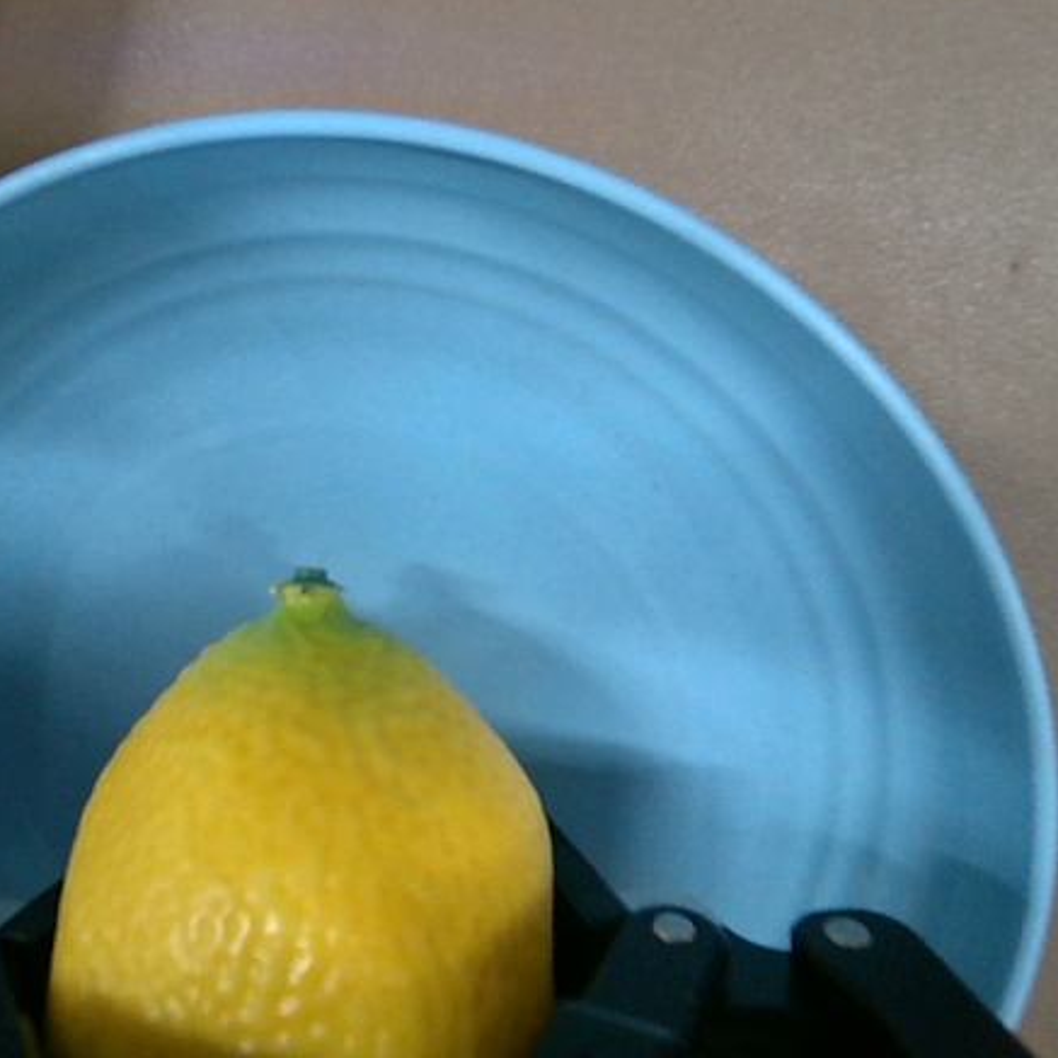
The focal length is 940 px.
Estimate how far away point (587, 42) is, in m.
0.13
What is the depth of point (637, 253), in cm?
12.9
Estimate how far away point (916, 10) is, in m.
0.13
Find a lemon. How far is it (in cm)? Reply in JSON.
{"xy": [308, 875], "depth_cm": 9.1}
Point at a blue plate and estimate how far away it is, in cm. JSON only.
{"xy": [204, 357], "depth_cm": 14.2}
